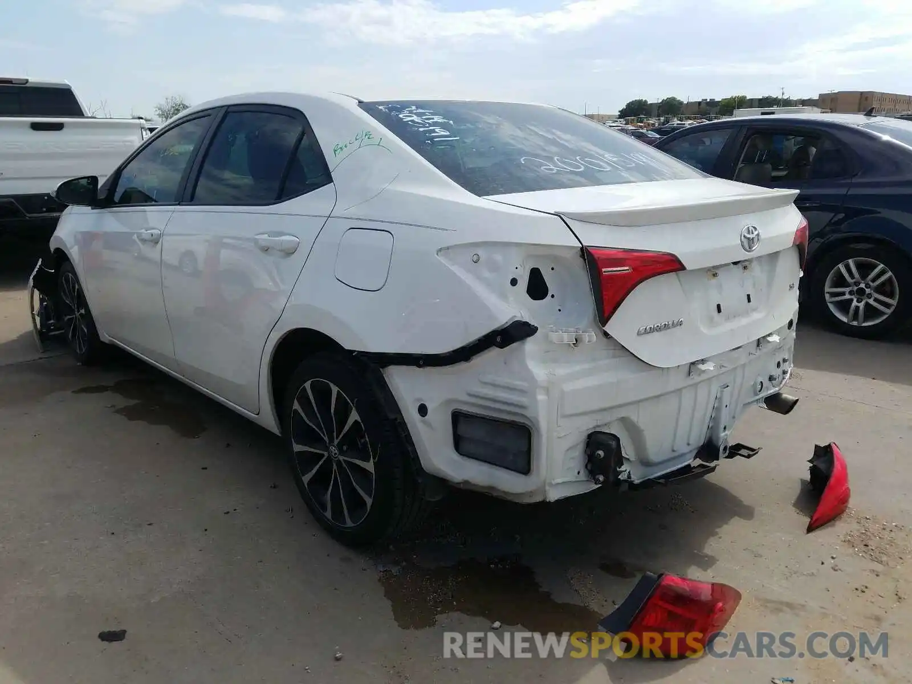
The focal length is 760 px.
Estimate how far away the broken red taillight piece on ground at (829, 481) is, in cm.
329.1
